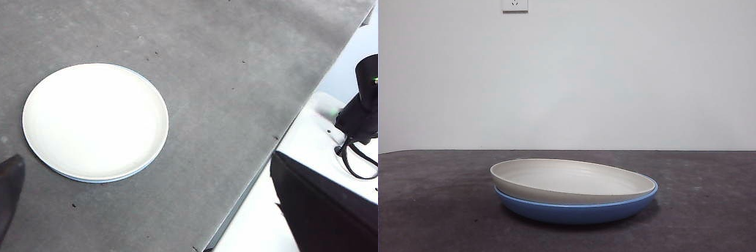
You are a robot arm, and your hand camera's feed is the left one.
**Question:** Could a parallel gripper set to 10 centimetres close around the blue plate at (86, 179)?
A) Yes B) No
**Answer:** B) No

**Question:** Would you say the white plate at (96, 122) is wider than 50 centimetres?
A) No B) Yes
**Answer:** A) No

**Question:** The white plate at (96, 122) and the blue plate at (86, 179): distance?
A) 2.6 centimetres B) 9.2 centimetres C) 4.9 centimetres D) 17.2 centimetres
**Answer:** B) 9.2 centimetres

